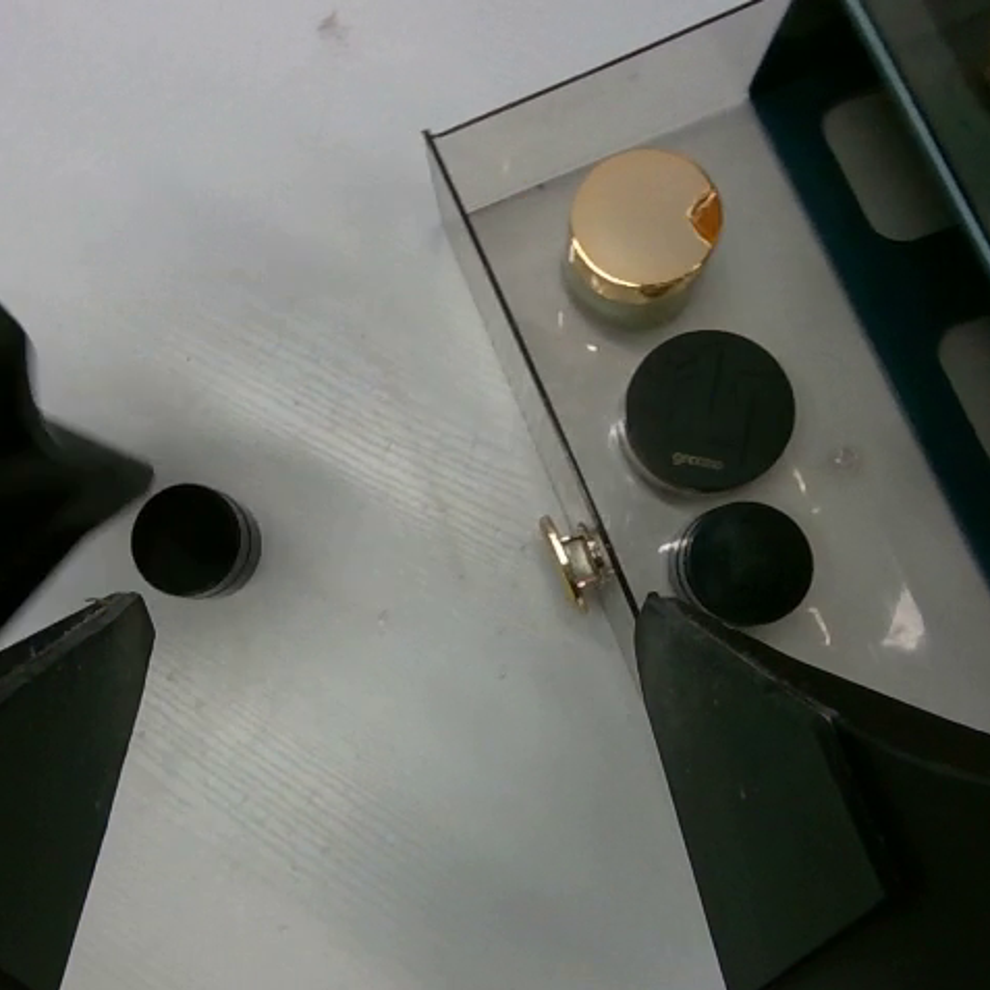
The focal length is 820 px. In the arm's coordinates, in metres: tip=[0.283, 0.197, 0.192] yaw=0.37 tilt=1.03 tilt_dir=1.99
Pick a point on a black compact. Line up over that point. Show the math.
Black compact: pixel (706, 426)
Going straight down, the gripper lands at: (440, 623)
Gap right in the picture ≈ 0.103 m
Gap up in the picture ≈ 0.071 m
Picture right, in the arm's axes = (cos(yaw), sin(yaw)) = (cos(0.37), sin(0.37)) = (0.932, 0.362)
Picture up, in the arm's axes = (-sin(yaw), cos(yaw)) = (-0.362, 0.932)
Move = gap right · picture right + gap up · picture up = 0.103 · (0.932, 0.362) + 0.071 · (-0.362, 0.932) = (0.070, 0.103) m
New position = tip + move = (0.283, 0.197) + (0.070, 0.103) = (0.353, 0.300) m
Length of the move = √(0.070² + 0.103²) = 0.125 m
Lined up to begin with (within 0.02 m)? 0.125 ≥ 0.02, so no
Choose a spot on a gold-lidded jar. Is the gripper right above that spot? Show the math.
Gold-lidded jar: pixel (646, 212)
Going straight down, the gripper lands at: (440, 623)
Gap right in the picture ≈ 0.082 m
Gap up in the picture ≈ 0.147 m
Picture right, in the arm's axes = (cos(yaw), sin(yaw)) = (cos(0.37), sin(0.37)) = (0.932, 0.362)
Picture up, in the arm's axes = (-sin(yaw), cos(yaw)) = (-0.362, 0.932)
Move = gap right · picture right + gap up · picture up = 0.082 · (0.932, 0.362) + 0.147 · (-0.362, 0.932) = (0.023, 0.167) m
New position = tip + move = (0.283, 0.197) + (0.023, 0.167) = (0.306, 0.364) m
Length of the move = √(0.023² + 0.167²) = 0.169 m
Lined up (within 0.02 m)? 0.169 ≥ 0.02, so no
